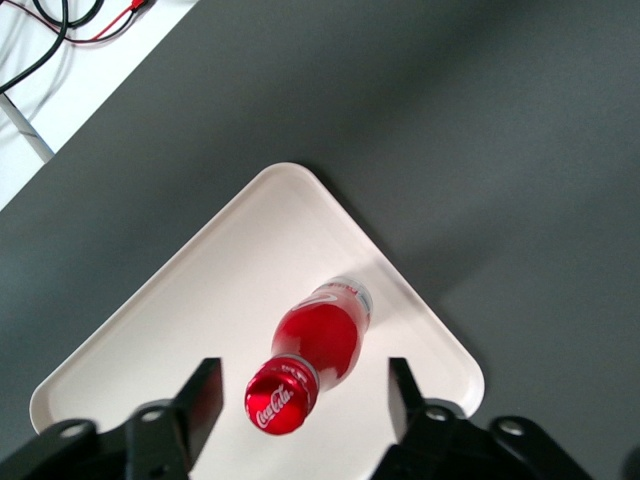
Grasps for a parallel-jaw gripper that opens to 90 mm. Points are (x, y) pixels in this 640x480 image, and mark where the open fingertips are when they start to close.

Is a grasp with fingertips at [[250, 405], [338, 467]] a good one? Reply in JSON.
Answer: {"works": false, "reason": "slips"}

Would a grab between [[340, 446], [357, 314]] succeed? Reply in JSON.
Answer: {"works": false, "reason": "slips"}

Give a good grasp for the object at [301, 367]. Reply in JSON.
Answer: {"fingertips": [[250, 344], [338, 406]]}

